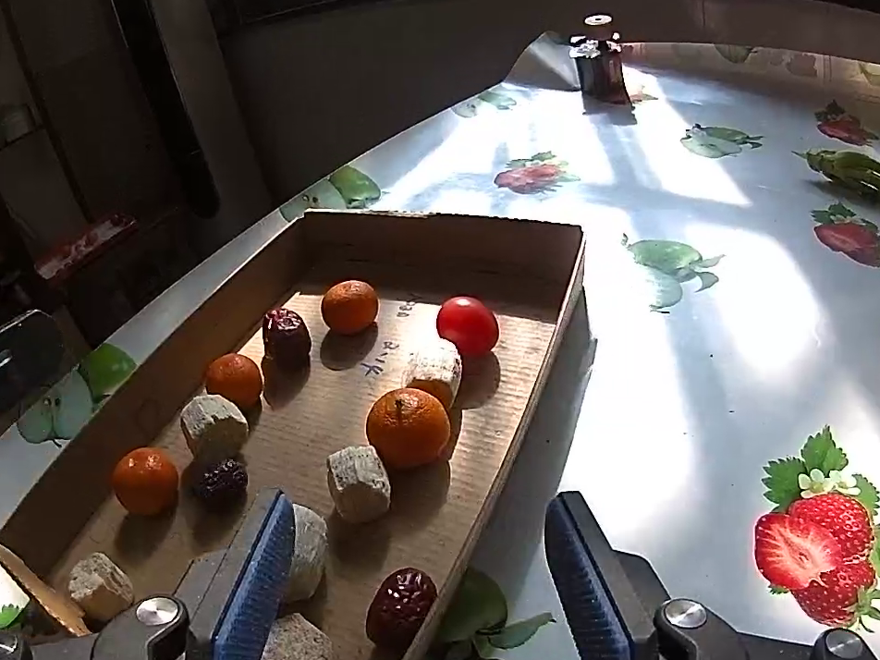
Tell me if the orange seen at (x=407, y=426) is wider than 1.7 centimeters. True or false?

True

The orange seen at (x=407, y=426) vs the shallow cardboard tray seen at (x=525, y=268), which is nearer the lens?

orange

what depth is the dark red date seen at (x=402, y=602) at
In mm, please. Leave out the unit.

178

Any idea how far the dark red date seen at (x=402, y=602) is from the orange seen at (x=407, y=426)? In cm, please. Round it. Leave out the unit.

7

